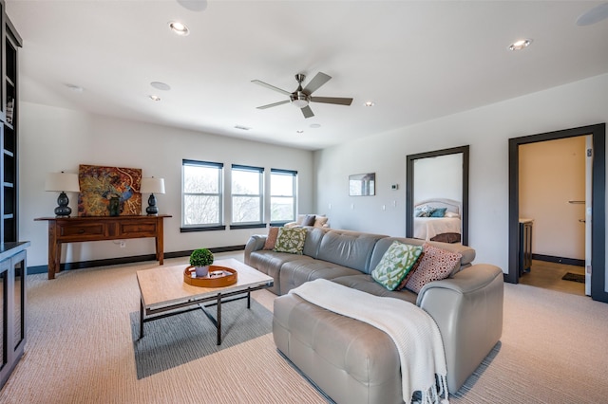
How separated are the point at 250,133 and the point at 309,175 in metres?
2.38

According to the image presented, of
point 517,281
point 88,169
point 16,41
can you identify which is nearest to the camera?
point 16,41

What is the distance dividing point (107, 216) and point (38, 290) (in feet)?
4.33

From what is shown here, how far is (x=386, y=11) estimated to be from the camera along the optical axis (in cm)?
202

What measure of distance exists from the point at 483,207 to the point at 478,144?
100 centimetres

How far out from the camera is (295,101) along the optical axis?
2.99m

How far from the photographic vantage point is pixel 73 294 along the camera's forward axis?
10.6 feet

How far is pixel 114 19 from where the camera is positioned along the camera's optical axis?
2133mm

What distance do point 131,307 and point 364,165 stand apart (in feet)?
16.4

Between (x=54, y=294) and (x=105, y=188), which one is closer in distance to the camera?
(x=54, y=294)

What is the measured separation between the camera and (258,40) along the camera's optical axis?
2391 mm

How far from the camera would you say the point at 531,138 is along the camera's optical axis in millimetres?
3578

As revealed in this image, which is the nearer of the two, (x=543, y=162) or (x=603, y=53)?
(x=603, y=53)

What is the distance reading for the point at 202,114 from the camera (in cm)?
443

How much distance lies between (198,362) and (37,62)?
3543 millimetres

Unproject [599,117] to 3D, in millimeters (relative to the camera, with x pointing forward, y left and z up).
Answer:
(3090, -3534, 1015)

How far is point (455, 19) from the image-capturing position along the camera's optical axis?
82.7 inches

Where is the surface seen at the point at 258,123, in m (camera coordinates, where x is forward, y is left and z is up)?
(4.93, 0.86, 1.49)

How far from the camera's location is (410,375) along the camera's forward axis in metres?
1.42

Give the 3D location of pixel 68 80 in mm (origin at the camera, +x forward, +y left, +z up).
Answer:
(3225, 2930, 1521)

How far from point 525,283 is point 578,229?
216 cm

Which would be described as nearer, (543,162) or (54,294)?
(54,294)

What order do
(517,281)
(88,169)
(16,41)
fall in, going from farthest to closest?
(88,169), (517,281), (16,41)
